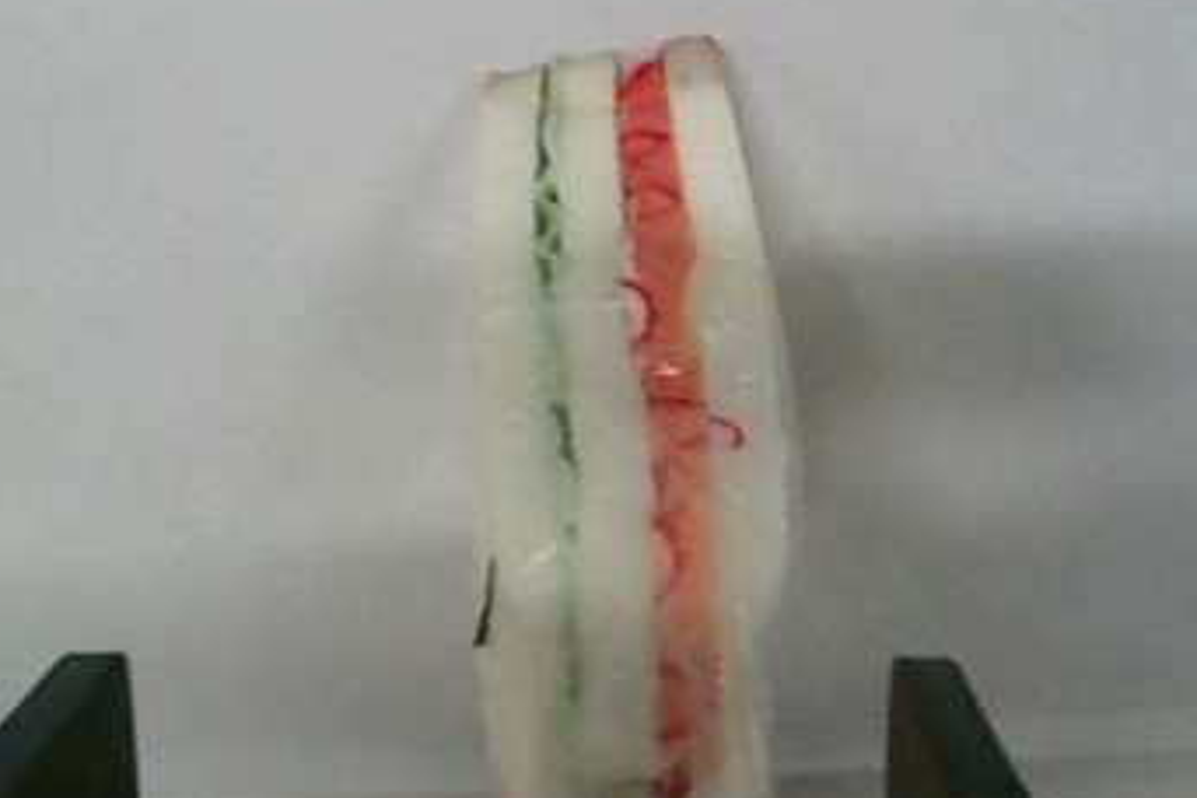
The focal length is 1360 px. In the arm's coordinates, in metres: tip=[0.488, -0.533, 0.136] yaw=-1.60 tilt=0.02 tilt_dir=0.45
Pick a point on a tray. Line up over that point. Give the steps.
Tray: at (22, 92)
Spot straight below the gripper: (543, 554)
Gap right in the image: about -0.109 m
Gap up in the image: about 0.069 m
Image right, in the arm's axes = (cos(yaw), sin(yaw)) = (cos(-1.60), sin(-1.60)) = (-0.029, -1.000)
Image up, in the arm's axes = (-sin(yaw), cos(yaw)) = (1.000, -0.029)
Move = gap right * image right + gap up * image up = -0.109 * (-0.029, -1.000) + 0.069 * (1.000, -0.029) = (0.072, 0.107) m
Target = tip + move = (0.488, -0.533) + (0.072, 0.107) = (0.560, -0.426) m
Distance to move = sqrt(0.072^2 + 0.107^2) = 0.129 m
Already lined up (within 0.02 m)? 0.129 >= 0.02, so no
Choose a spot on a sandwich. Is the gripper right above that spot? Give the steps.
Sandwich: at (628, 439)
Spot straight below the gripper: (543, 554)
Gap right in the image: about 0.013 m
Gap up in the image: about 0.016 m
Image right, in the arm's axes = (cos(yaw), sin(yaw)) = (cos(-1.60), sin(-1.60)) = (-0.029, -1.000)
Image up, in the arm's axes = (-sin(yaw), cos(yaw)) = (1.000, -0.029)
Move = gap right * image right + gap up * image up = 0.013 * (-0.029, -1.000) + 0.016 * (1.000, -0.029) = (0.016, -0.013) m
Target = tip + move = (0.488, -0.533) + (0.016, -0.013) = (0.504, -0.546) m
Distance to move = sqrt(0.016^2 + (-0.013)^2) = 0.021 m
Lined up (within 0.02 m)? 0.021 >= 0.02, so no
